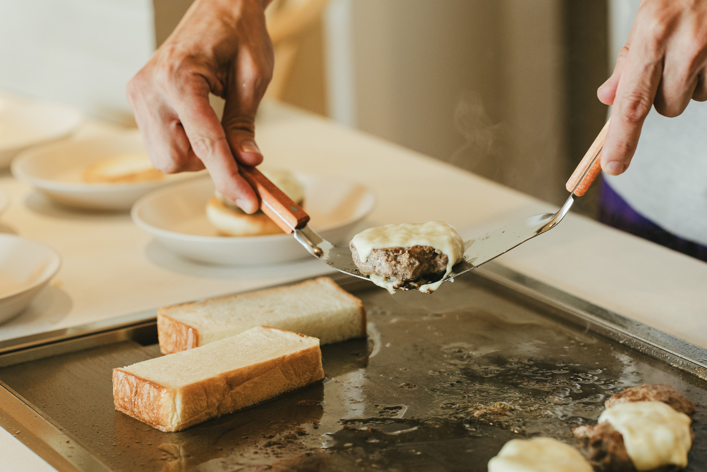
- Which one is closer up, the melted cheese near (409, 239) or the bun on plate near (258, 219)?
= melted cheese
- How far does the white bread slice near (216, 377) lie from the point of view of this shot (centimetres)? Just the number.
= 68.7
- Measure the bun on plate near (258, 219) to the melted cheese near (409, 239), straight line. I need it in centimetres. Just the number.
= 21.3
- Does the surface at (140, 300) fall at a range of less than 200 cm from the camera?
= Yes
- Between the surface at (295, 270) and the surface at (585, 398), which is further from where the shot was taken?
= surface at (295, 270)
- how far the white bread slice near (216, 377) from the surface at (140, 300)
I need it in centimetres. Just the number.
= 19.9
- how far away is the surface at (653, 138) from the camera in this shot
I need it in centimetres. Just the number.
= 95.1
- how far is the surface at (653, 138) from the surface at (295, 270) in real life
I need it in centimetres. Just the number.
= 32.4
